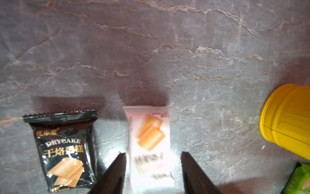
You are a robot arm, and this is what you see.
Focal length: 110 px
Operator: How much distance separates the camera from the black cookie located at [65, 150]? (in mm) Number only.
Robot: 99
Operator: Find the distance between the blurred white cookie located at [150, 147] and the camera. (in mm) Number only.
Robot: 117
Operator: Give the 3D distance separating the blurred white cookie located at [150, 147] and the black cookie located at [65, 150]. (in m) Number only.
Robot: 0.079
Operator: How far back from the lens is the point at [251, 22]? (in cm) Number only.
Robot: 13.6
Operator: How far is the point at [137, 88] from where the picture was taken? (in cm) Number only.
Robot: 11.9
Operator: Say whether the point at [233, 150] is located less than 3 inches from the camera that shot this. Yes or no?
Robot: No.
